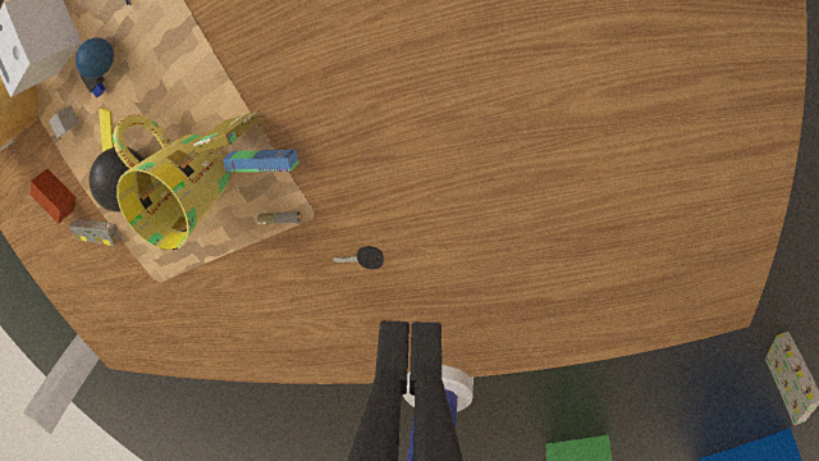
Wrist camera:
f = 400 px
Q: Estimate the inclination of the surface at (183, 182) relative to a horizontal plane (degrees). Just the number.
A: 86
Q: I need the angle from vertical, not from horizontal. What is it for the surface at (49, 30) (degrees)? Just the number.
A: 0
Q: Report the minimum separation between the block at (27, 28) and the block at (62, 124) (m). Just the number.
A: 0.041
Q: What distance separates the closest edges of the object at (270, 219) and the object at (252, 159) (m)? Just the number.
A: 0.048
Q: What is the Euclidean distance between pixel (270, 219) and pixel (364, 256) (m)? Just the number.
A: 0.096
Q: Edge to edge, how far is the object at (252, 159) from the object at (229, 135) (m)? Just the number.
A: 0.021
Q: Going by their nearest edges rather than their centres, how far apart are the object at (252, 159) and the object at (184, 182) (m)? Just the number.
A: 0.008
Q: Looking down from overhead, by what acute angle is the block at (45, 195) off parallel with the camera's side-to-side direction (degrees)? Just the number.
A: 42
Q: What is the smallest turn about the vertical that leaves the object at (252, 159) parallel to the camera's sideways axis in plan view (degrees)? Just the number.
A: 2
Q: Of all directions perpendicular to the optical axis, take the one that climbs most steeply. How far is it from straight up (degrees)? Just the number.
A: 54
